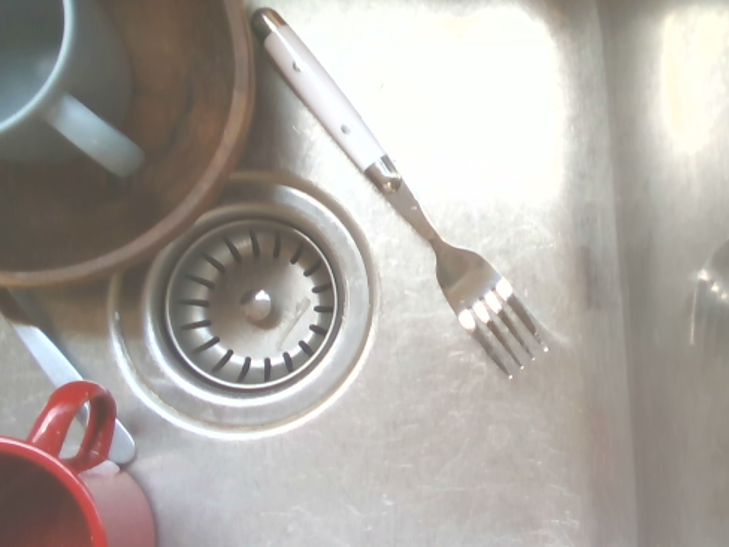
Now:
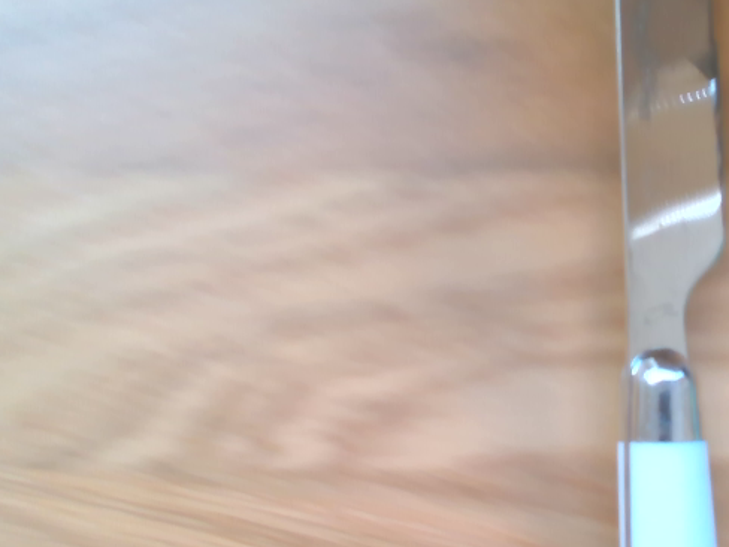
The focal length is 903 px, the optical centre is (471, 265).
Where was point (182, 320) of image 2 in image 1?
out of view
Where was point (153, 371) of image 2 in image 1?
out of view
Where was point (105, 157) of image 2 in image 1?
out of view
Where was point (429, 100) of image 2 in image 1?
out of view
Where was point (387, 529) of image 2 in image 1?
out of view
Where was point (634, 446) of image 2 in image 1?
out of view
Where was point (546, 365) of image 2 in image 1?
out of view
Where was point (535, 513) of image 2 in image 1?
out of view
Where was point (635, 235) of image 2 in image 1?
out of view
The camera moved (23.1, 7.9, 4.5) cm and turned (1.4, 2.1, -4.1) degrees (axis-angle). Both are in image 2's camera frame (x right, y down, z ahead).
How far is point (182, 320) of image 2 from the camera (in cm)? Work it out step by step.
Same point in image 1: out of view, so can't triangulate
Estimated depth ≈ 15.7 cm
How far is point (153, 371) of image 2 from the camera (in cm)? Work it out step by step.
Same point in image 1: out of view, so can't triangulate
Estimated depth ≈ 15.6 cm
